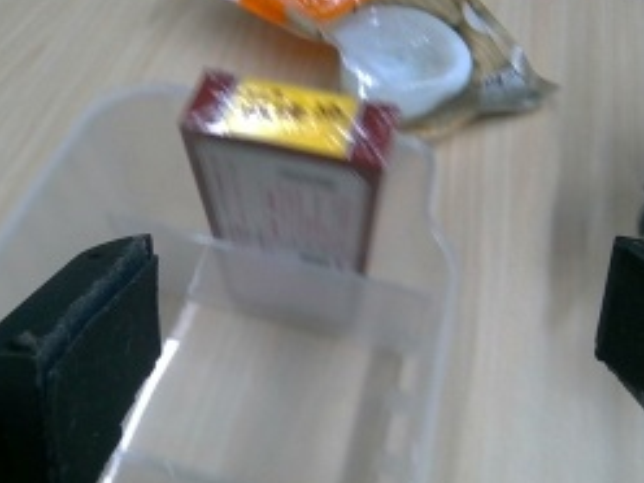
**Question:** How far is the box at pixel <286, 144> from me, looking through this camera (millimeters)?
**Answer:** 154 mm

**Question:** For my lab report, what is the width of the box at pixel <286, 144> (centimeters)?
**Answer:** 5.6 cm

